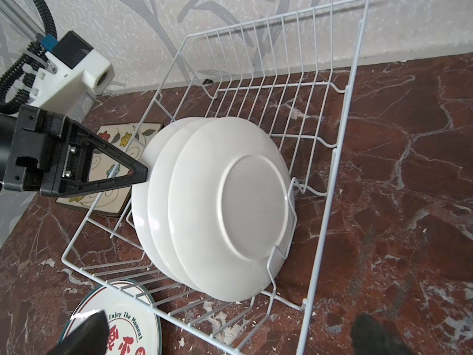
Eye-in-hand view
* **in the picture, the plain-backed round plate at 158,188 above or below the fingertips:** above
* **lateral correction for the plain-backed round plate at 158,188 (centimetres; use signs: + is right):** -6
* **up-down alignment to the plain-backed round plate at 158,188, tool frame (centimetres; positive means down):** 3
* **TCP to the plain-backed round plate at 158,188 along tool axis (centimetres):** 16
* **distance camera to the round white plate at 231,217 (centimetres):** 25
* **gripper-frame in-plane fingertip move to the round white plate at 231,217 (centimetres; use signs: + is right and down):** 1, 6
